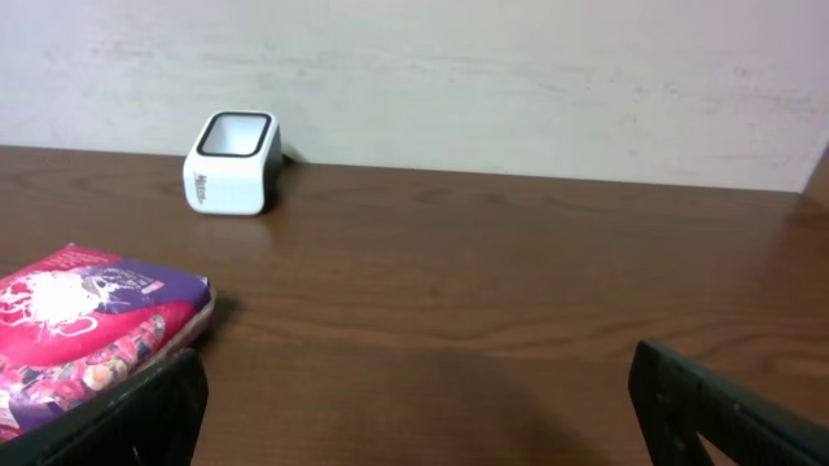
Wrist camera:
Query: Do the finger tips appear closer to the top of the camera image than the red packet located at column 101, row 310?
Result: No.
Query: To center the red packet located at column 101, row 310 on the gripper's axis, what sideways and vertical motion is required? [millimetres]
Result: 195 millimetres left and 82 millimetres down.
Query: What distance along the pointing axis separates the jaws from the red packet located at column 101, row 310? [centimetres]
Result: 14.4 centimetres.
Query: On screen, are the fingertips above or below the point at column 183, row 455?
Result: Above.
